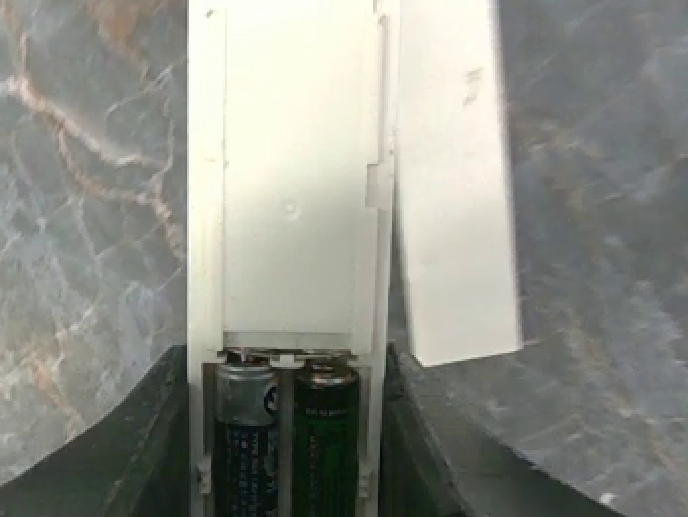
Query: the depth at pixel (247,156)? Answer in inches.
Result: Approximately 4.7 inches.
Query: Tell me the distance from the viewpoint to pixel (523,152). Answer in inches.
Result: Roughly 8.7 inches from the viewpoint.
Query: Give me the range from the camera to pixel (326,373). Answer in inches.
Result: Pixel (326,373) sits about 4.9 inches away.
